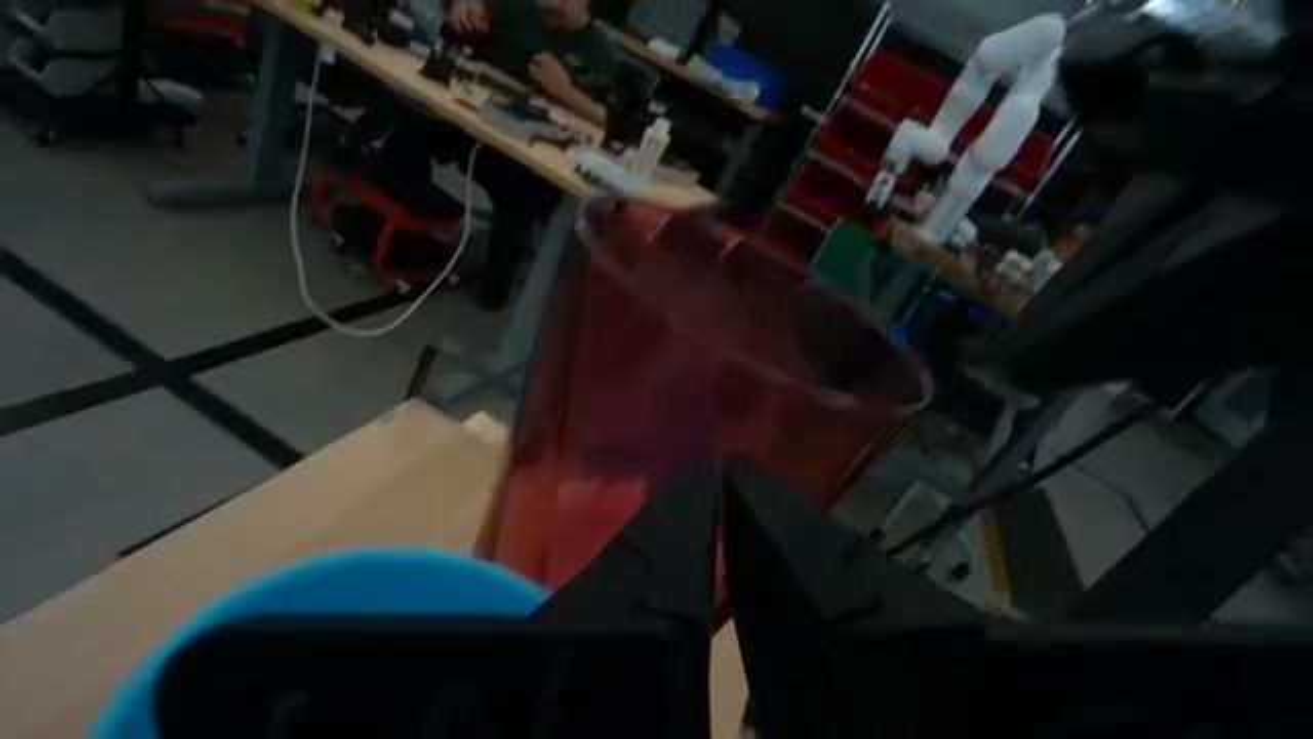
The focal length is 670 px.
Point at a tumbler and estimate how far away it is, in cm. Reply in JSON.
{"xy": [678, 391], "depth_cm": 13.6}
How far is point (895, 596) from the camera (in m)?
0.061
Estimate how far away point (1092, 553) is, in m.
3.154
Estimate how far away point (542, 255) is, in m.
2.198
